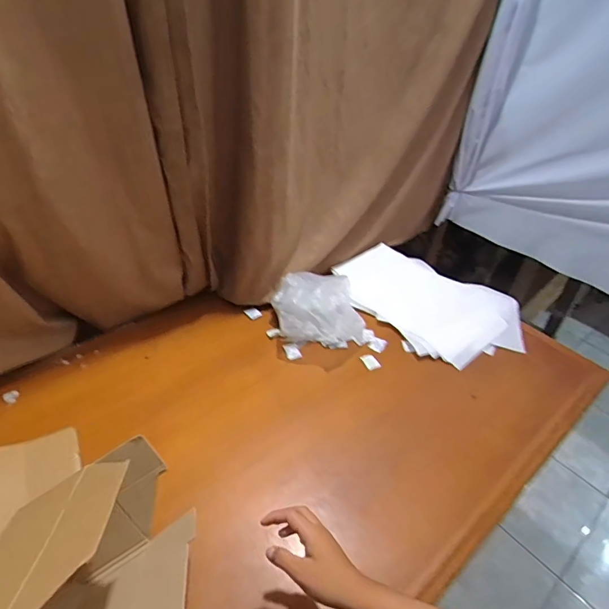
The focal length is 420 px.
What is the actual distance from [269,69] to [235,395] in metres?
0.605

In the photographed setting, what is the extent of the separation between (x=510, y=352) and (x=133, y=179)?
0.834 metres

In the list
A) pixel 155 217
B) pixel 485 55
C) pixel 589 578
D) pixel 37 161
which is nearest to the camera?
pixel 37 161

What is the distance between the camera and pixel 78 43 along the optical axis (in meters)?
0.584

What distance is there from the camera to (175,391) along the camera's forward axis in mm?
872

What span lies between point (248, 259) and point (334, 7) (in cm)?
50.2

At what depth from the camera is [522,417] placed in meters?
0.813

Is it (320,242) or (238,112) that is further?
(320,242)

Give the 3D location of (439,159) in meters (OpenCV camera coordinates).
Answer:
(0.380, -0.410, 1.195)

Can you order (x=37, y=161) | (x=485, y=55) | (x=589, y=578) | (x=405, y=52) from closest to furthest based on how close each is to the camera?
(x=37, y=161) < (x=405, y=52) < (x=485, y=55) < (x=589, y=578)

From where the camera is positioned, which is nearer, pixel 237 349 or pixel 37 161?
pixel 37 161

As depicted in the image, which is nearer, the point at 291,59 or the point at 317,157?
the point at 291,59

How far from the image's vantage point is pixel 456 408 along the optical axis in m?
0.830

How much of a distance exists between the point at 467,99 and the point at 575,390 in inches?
29.89

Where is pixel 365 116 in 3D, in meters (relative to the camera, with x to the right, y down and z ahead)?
(0.137, -0.425, 0.959)

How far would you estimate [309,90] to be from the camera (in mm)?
814

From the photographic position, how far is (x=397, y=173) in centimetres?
113.5

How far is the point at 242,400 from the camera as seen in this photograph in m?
0.859

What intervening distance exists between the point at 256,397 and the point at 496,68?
95.3 centimetres

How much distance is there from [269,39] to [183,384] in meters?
0.654

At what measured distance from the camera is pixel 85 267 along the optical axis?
0.794 meters

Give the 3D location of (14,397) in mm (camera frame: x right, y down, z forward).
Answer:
(-546, 176, 798)

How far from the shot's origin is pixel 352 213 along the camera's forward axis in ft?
3.516
